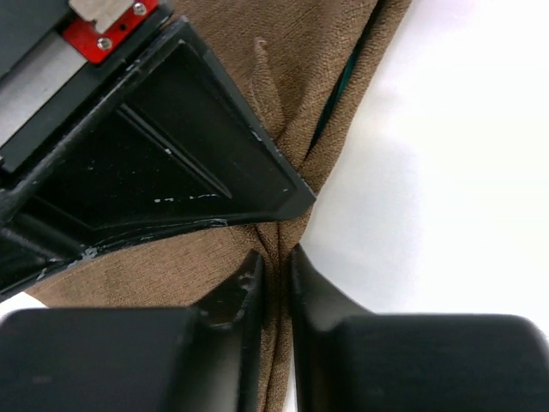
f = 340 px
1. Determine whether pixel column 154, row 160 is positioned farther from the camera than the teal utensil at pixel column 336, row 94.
No
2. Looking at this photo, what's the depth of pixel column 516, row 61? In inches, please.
Somewhere near 4.2 in.
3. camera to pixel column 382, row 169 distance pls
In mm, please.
Depth: 131 mm.
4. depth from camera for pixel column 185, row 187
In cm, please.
10.0 cm, roughly.
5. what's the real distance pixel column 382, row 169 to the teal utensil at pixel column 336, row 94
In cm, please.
The distance is about 3.4 cm.
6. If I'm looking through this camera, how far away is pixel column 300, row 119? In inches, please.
Approximately 5.0 in.
